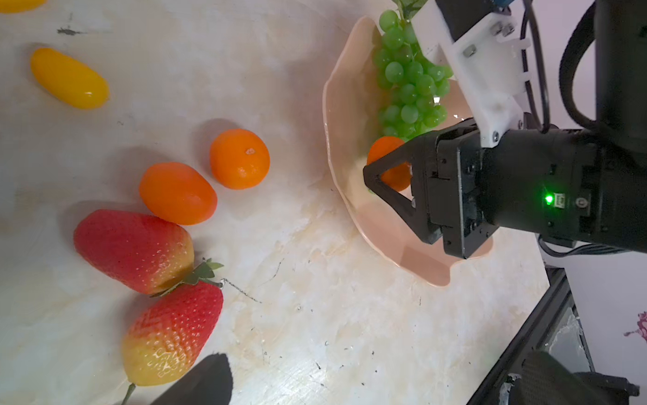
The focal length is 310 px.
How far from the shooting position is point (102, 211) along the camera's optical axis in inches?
7.83

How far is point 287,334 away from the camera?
0.841 ft

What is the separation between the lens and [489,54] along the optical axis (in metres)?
0.16

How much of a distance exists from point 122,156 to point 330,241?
16.4 centimetres

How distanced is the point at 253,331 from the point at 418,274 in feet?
0.45

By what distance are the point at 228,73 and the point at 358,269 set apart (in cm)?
19.8

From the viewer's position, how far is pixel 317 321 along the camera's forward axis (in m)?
0.27

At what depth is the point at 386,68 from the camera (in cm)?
29.8

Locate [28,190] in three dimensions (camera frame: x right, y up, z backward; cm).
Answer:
(-15.7, 0.7, -19.7)

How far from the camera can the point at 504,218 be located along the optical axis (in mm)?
168

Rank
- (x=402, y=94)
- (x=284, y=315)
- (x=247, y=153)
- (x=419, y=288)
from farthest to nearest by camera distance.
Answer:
1. (x=419, y=288)
2. (x=402, y=94)
3. (x=284, y=315)
4. (x=247, y=153)

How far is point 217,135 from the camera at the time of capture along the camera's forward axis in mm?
256

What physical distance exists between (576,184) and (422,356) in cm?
25.6

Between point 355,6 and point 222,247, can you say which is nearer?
point 222,247

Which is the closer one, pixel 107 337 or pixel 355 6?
pixel 107 337

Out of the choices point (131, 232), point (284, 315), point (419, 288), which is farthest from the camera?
point (419, 288)

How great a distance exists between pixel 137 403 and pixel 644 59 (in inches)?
11.38

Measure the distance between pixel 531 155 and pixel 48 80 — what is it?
269 mm

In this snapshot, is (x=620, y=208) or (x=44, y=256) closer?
(x=620, y=208)

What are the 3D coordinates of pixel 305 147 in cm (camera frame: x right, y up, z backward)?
(-1.4, 4.8, -29.6)

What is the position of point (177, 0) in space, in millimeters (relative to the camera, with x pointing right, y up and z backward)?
(-109, 146, -258)

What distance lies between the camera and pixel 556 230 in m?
0.15

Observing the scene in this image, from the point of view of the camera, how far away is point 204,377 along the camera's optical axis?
0.09m
